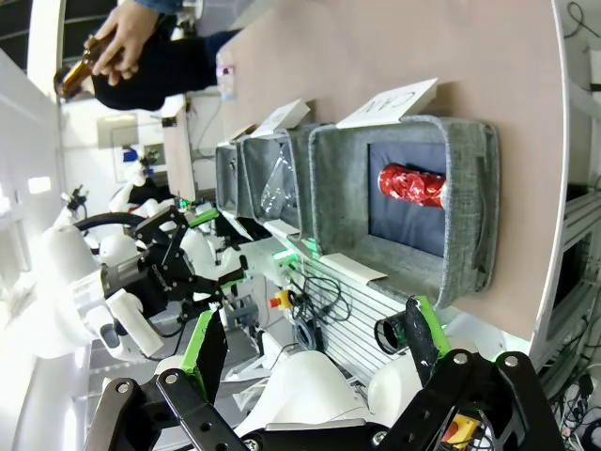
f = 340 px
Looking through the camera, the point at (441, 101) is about 41.7 cm away.
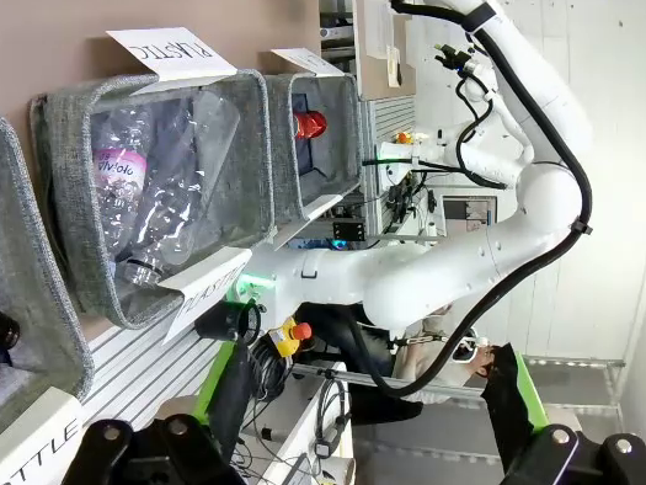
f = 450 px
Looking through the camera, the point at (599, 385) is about 313.6 cm away.
